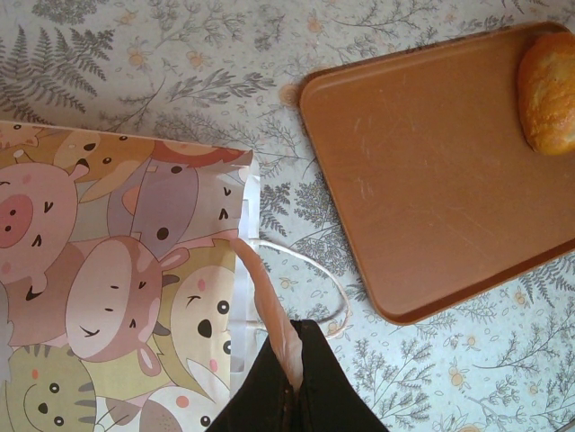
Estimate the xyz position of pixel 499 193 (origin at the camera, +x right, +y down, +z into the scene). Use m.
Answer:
(0.239, -0.024, 0.394)

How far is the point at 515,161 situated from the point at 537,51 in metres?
0.127

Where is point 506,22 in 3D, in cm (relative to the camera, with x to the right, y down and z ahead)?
(27.7, -24.5, 43.9)

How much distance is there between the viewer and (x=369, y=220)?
36.0cm

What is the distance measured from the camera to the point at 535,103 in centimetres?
39.0

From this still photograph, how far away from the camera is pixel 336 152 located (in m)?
0.365

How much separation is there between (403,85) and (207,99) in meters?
0.217

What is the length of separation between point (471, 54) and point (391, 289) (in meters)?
0.299

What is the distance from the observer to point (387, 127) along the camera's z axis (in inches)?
14.99

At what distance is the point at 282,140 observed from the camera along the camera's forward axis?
0.360 meters

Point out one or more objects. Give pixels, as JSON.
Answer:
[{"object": "paper bag", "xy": [118, 298]}]

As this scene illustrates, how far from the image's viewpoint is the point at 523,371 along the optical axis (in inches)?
14.67

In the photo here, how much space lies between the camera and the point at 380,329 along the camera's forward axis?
350mm

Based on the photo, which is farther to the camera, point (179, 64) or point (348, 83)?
point (348, 83)

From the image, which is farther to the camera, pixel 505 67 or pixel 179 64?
pixel 505 67

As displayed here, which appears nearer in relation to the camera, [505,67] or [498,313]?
[498,313]

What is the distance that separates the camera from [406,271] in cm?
36.0

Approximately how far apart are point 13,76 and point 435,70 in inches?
17.08
